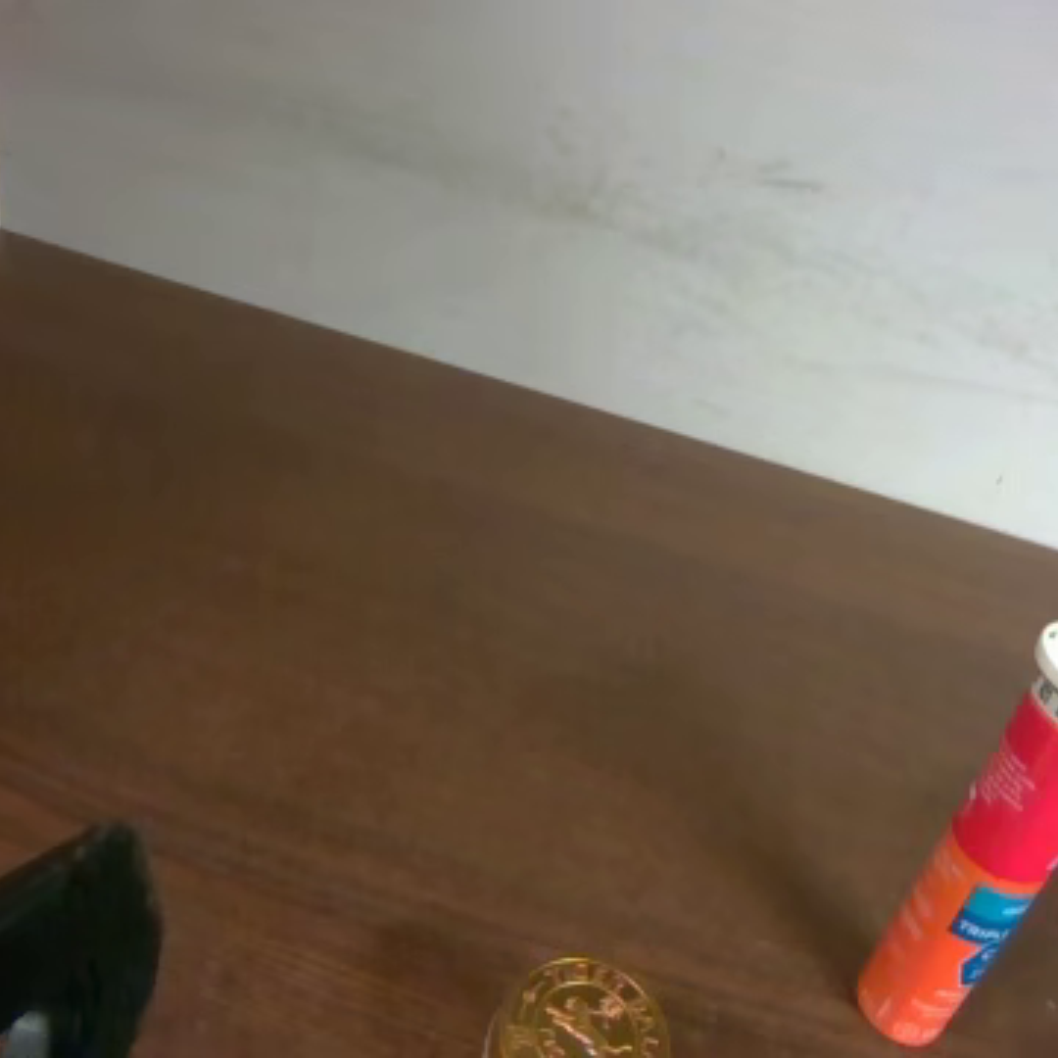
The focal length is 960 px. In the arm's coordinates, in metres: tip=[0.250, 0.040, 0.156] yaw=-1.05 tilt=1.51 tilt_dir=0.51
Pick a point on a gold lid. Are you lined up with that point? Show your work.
Gold lid: at (580, 1012)
Spot straight below the gripper: below the picture
Error right in the picture ≈ 0.028 m
Error up in the picture ≈ 0.095 m
Picture right, in the arm's axes = (cos(yaw), sin(yaw)) = (cos(-1.05), sin(-1.05)) = (0.498, -0.867)
Picture up, in the arm's axes = (-sin(yaw), cos(yaw)) = (0.867, 0.498)
Move = error right × picture right + error up × picture up = 0.028 × (0.498, -0.867) + 0.095 × (0.867, 0.498) = (0.096, 0.023) m
New position = tip + move = (0.250, 0.040) + (0.096, 0.023) = (0.346, 0.063) m
Distance to move = √(0.096² + 0.023²) = 0.099 m
Lined up (within 0.02 m)? 0.099 ≥ 0.02, so no
